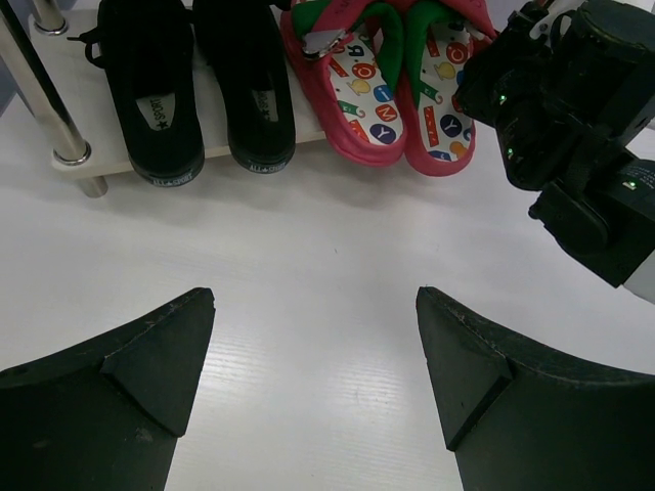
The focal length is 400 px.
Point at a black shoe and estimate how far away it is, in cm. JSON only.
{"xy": [237, 33], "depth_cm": 39.8}
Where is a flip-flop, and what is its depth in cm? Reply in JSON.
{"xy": [349, 77], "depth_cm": 42.4}
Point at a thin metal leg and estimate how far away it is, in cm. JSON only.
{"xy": [51, 23], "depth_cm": 39.8}
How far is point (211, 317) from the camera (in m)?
0.149
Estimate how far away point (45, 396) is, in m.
0.064
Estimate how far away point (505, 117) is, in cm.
31.3
